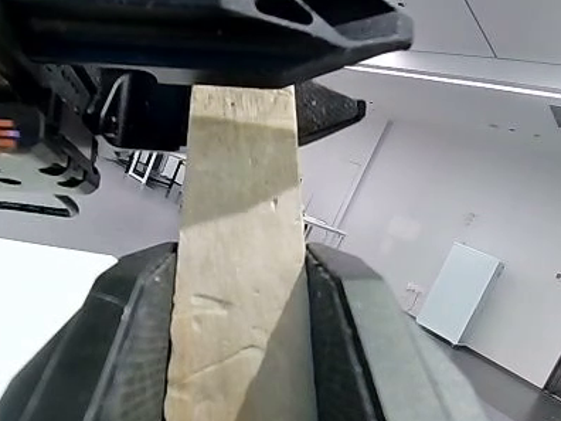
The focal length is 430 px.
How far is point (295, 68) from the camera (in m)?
0.092
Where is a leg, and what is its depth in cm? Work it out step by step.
Position in the image: (235, 400)
Opposite edges: (173, 310), (308, 310)
Span in pixels = 308 - 173 = 135 px
Real span ~ 2.7 cm
Distance = focal length * real span / span in pixels = 430 * 2.7 / 135 = 8.6 cm
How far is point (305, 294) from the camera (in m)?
0.089
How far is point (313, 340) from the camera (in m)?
0.082
